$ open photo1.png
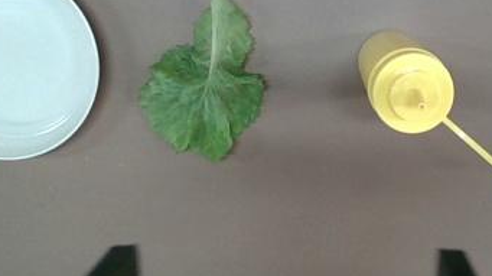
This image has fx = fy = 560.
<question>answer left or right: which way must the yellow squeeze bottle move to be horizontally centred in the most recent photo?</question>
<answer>left</answer>
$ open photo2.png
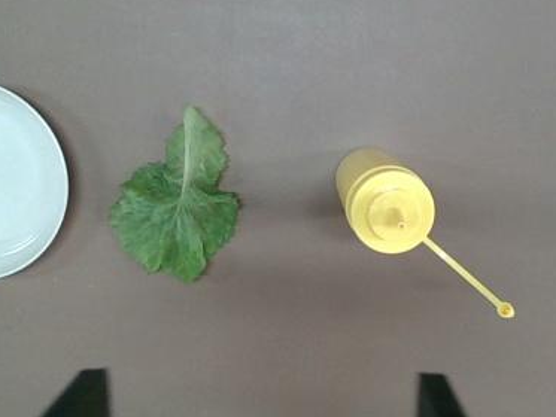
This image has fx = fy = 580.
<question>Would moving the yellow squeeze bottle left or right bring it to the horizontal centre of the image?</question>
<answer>left</answer>
